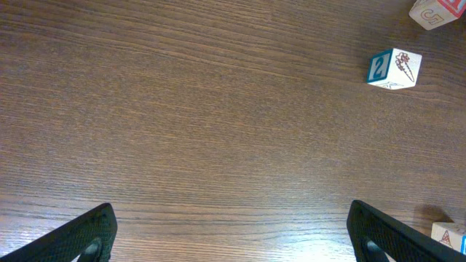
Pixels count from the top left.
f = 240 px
How far are the tips of the gripper jaws from the pale cube seen at (432, 13), in inches? Reply in plain English.
11.2 inches.
Report fingertip-to-blue-and-white cube seen at (395, 64) range. Measure in inches. Reply in plain English.
The gap is 8.6 inches.
